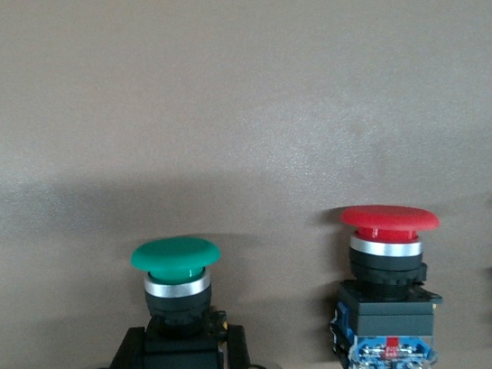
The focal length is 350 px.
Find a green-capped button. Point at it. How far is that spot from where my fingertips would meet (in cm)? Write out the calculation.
Where the fingertips would meet: pixel (184, 345), depth ≈ 16.4 cm
Green-capped button: pixel (174, 261), depth ≈ 14.6 cm
Ahead = object depth − fingertip depth = 14.6 − 16.4 = -1.8 cm
Right of the fingertips ≈ -0.3 cm
Down from the fingertips ≈ -4.2 cm
Distance = √(ahead² + right² + down²) = √((-1.8)² + (-0.3)² + (-4.2)²) = 4.6 cm
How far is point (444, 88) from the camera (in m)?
0.163
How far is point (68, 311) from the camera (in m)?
0.182
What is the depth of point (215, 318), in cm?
16.4
